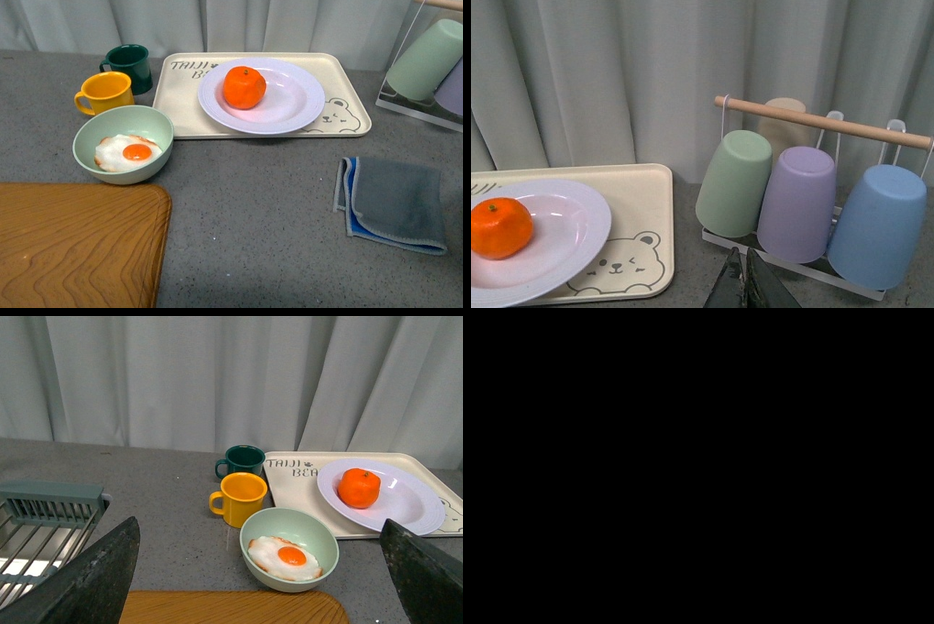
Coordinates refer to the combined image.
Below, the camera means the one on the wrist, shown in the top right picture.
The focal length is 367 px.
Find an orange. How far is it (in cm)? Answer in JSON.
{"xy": [497, 228], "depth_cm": 42.5}
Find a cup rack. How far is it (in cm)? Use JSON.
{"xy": [831, 123], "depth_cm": 40.5}
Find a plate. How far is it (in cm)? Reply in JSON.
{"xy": [565, 253], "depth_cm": 45.4}
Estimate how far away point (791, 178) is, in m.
0.34
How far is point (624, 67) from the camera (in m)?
0.53
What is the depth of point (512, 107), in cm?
53.4
